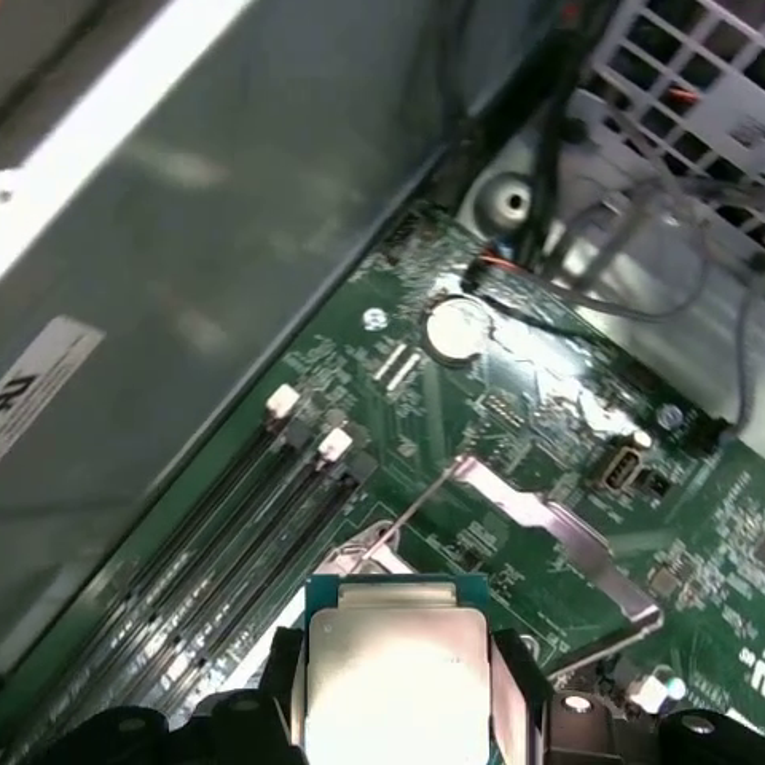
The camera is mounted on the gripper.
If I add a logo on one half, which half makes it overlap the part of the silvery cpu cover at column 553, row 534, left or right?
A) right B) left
A

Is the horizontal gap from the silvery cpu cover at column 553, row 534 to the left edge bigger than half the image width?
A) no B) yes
B

